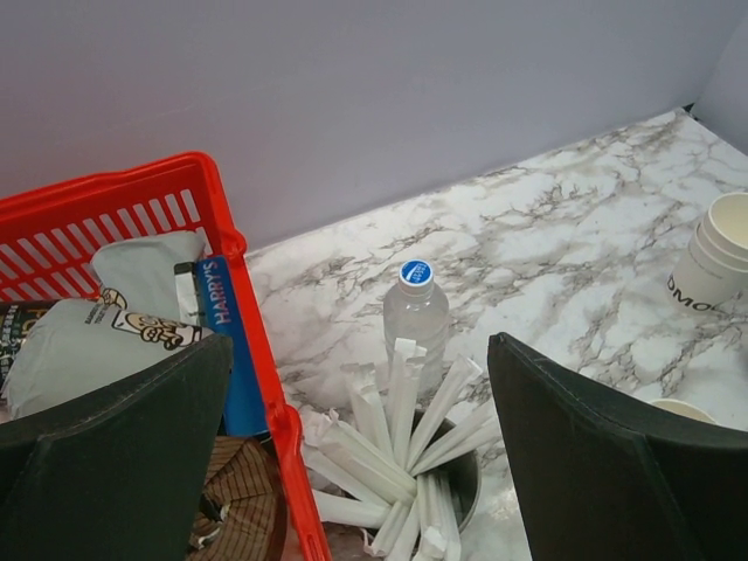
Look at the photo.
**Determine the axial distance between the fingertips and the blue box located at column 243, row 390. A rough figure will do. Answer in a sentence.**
Projected onto the approach axis, the distance from the fingertips to the blue box located at column 243, row 390 comes to 8 cm.

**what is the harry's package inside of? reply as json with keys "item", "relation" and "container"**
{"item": "harry's package", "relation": "in", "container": "plastic basket"}

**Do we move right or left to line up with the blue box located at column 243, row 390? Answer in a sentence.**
The blue box located at column 243, row 390 lies to the gripper's left.

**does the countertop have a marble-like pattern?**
yes, it's white with grey marble-like veins.

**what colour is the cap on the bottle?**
blue with white markings

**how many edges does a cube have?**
a cube has 12 edges.

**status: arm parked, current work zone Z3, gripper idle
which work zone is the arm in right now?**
the arm is in work zone Z3.

